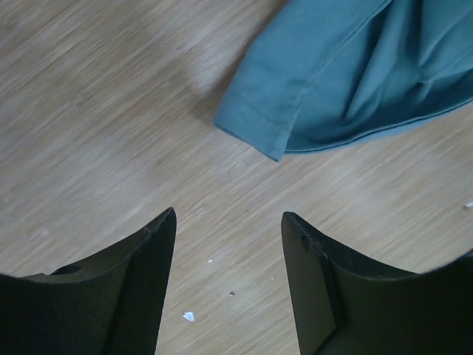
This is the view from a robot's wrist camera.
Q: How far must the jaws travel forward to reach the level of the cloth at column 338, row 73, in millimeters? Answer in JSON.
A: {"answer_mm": 111}
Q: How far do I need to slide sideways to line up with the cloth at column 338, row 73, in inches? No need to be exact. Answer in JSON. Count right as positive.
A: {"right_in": 3}
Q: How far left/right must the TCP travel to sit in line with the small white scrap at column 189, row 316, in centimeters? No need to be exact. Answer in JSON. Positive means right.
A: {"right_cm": -4}
